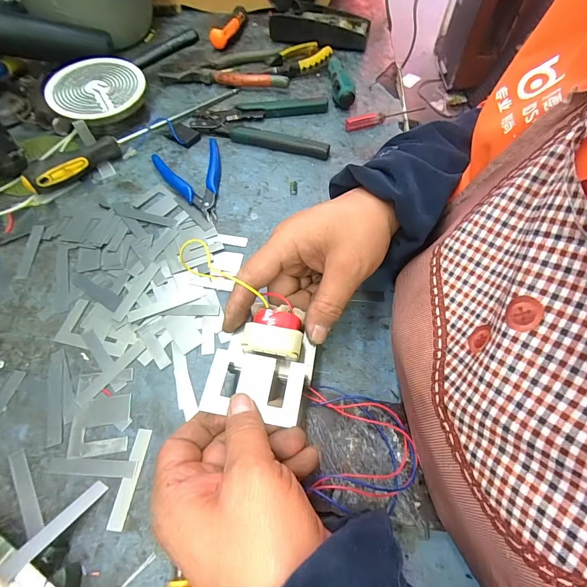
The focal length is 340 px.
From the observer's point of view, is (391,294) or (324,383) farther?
(391,294)

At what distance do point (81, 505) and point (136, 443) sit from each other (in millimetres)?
49

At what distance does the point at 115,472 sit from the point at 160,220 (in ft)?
0.799

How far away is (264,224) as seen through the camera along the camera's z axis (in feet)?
1.243

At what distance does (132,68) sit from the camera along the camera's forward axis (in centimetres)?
46.1

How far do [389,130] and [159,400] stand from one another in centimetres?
43.3

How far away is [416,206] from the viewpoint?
250 millimetres

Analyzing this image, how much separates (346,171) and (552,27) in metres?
0.151

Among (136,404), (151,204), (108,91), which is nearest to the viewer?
(136,404)

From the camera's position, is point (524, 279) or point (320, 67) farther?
point (320, 67)

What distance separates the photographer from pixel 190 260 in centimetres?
34.7

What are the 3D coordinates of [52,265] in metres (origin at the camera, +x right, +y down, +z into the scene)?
(-0.246, -0.029, 0.350)

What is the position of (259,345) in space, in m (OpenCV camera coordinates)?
(-0.024, 0.037, 0.247)

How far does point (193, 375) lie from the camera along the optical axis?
294 mm

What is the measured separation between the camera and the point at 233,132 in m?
0.442

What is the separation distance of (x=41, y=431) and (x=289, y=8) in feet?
2.313

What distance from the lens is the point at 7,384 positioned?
28.6cm

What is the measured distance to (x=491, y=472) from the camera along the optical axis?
0.535 feet

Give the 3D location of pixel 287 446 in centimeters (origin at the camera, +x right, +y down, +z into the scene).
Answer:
(-0.4, 9.7, 21.7)

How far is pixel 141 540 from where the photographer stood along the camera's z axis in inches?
9.26

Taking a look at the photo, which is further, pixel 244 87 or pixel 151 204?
pixel 244 87

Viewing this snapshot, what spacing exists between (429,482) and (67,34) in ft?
2.262

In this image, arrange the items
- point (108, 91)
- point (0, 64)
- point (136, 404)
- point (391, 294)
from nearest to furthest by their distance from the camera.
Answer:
point (136, 404) < point (391, 294) < point (108, 91) < point (0, 64)
